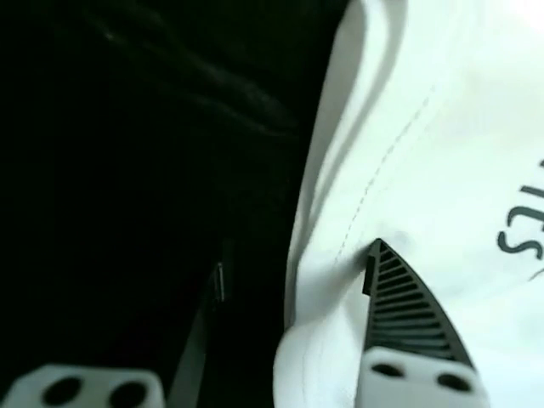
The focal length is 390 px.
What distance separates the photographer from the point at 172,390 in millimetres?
73

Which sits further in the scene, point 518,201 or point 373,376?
point 518,201

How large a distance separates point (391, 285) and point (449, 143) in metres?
0.052

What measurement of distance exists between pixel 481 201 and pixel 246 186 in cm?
8.0

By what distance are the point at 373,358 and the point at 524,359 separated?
119mm

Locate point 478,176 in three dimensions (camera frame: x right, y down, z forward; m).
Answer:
(0.071, -0.007, 0.128)

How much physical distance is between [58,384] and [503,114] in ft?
0.445

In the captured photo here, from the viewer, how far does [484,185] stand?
129 mm

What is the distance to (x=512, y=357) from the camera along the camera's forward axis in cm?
15.6

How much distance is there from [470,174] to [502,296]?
0.054m

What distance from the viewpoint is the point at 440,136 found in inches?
4.79

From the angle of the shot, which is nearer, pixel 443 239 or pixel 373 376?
pixel 373 376

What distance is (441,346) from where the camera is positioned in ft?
0.269

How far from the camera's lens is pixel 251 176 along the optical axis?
122 mm

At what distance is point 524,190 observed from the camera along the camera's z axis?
129mm

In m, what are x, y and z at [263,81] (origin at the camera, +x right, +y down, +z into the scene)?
(0.000, -0.033, 0.108)

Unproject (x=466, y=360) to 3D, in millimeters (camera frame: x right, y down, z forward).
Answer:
(40, 32, 77)

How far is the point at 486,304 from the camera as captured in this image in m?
0.148

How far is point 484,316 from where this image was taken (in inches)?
5.89
